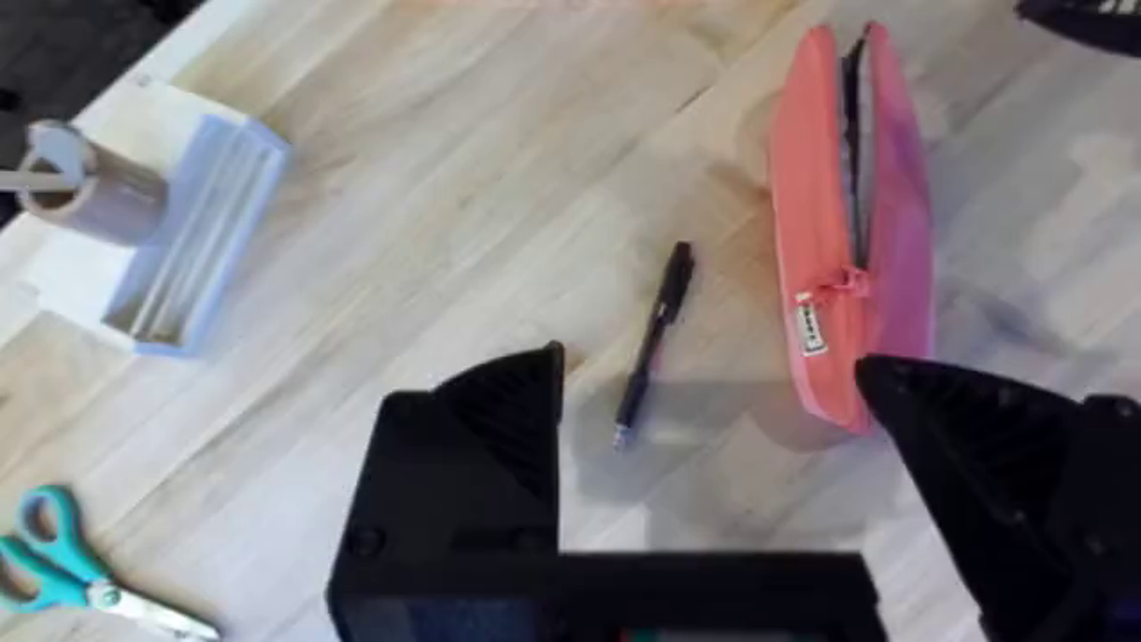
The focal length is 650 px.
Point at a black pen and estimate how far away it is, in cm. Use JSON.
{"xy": [655, 345], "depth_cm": 42.4}
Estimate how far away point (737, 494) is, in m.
0.404
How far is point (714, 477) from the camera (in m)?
0.409
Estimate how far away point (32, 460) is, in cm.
49.8
